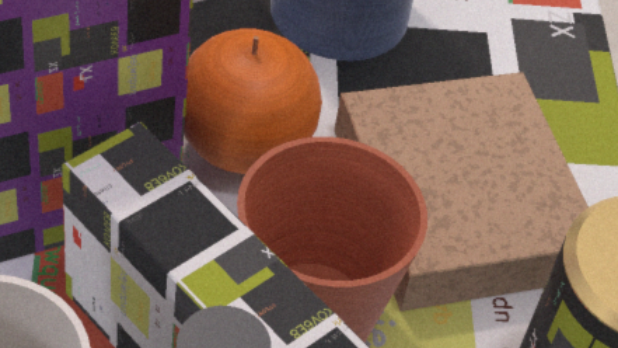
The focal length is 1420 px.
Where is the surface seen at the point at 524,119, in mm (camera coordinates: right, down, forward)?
(107, -27, 705)

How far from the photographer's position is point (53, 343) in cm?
53.9

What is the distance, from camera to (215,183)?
69.3cm

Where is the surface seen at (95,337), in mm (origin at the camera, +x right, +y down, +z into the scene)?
(-95, 72, 628)

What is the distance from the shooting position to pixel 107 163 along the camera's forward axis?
57.4 cm

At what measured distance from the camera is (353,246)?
64.8cm

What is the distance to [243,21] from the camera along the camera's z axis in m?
0.77

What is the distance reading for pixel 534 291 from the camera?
672 mm

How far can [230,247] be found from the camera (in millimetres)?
554

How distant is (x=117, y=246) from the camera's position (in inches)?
22.37
